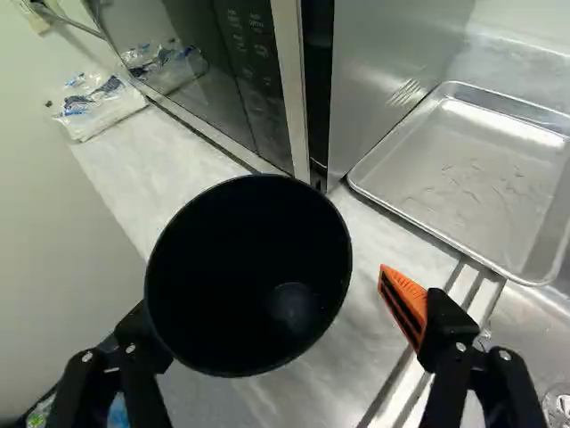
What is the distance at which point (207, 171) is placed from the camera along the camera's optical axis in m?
0.333

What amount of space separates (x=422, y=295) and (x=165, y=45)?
1.137 ft

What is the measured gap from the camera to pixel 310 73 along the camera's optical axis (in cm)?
14.0

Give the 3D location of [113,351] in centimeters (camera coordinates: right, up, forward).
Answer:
(-8.6, -6.2, 9.7)

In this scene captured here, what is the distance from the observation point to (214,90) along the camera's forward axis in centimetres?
22.7

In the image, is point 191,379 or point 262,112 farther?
point 191,379

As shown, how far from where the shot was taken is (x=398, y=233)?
0.248 meters

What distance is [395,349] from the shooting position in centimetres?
19.1

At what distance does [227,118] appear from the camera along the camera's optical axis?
24.9 cm

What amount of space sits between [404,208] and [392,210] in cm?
2.6

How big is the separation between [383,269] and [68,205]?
0.796 m

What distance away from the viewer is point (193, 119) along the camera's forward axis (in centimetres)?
32.3

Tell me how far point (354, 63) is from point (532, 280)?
250mm

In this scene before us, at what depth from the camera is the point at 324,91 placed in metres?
0.154

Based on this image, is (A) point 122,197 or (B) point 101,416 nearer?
(B) point 101,416

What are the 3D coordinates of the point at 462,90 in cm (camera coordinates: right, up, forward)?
(29.4, 23.1, 35.6)
